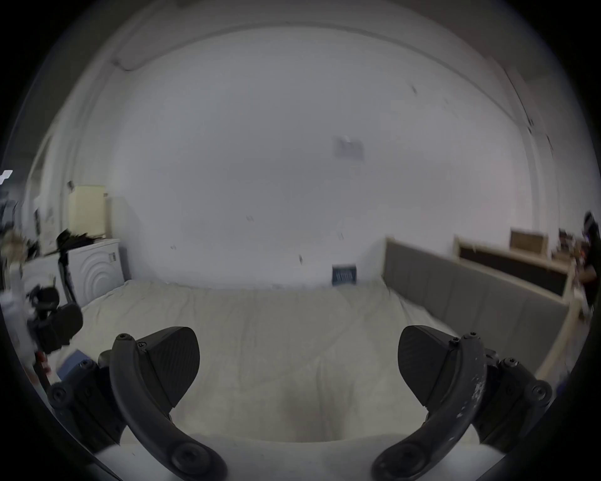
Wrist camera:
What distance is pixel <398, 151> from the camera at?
113.0 cm.

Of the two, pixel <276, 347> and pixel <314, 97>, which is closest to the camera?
Pixel <276, 347> is closer to the camera.

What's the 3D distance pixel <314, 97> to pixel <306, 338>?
151.8 cm

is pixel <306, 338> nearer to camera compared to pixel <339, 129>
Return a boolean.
true

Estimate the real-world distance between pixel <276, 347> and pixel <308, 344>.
That's roughly 11.6 cm.

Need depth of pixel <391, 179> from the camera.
It's roughly 115.8 cm from the lens.

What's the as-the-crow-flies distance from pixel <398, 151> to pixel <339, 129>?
I'd say 49.5 cm.

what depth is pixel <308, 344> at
I'd estimate 57.6 cm.

